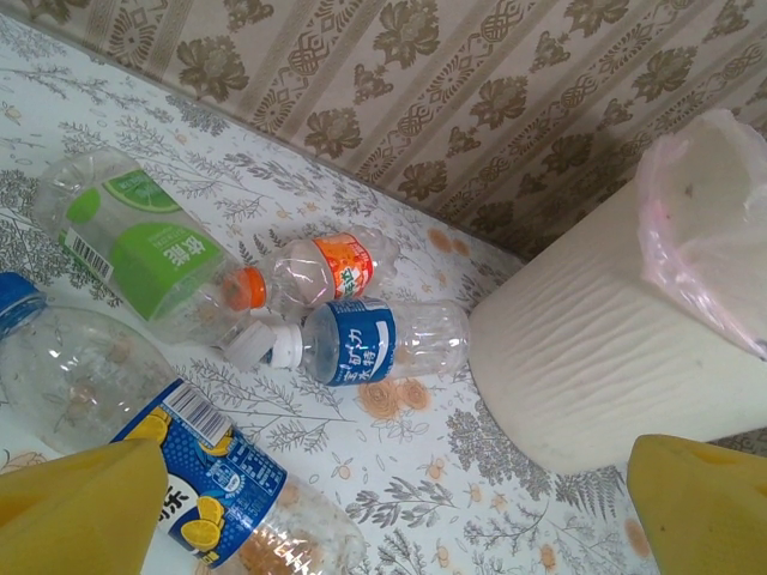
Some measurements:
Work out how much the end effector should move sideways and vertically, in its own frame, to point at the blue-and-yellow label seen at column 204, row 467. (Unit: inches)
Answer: The alignment correction needed for the blue-and-yellow label seen at column 204, row 467 in gripper coordinates is 3.4 inches left and 3.9 inches down.
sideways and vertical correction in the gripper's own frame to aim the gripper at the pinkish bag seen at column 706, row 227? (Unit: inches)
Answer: The alignment correction needed for the pinkish bag seen at column 706, row 227 in the end effector's frame is 8.2 inches right and 1.0 inches down.
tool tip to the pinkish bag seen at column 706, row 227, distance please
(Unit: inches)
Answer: The fingertips are 12.2 inches from the pinkish bag seen at column 706, row 227.
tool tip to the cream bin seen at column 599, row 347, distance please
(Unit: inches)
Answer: The fingertips are 12.8 inches from the cream bin seen at column 599, row 347.
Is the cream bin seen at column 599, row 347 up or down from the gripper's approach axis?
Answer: In the tool frame, pointing straight at the cream bin seen at column 599, row 347 requires the gripper to move down.
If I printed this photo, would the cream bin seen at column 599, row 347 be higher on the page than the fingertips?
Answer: Yes.
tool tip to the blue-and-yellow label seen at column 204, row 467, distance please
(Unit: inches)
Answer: The fingertips are 6.2 inches from the blue-and-yellow label seen at column 204, row 467.
